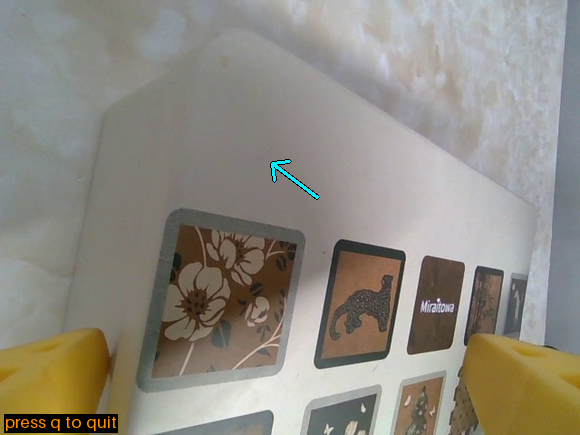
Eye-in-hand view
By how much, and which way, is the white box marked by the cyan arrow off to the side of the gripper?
Left 0.4 centimeters
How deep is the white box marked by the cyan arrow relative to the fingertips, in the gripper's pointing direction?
1.6 centimeters
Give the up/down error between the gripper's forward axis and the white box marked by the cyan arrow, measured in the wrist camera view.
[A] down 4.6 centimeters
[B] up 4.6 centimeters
B
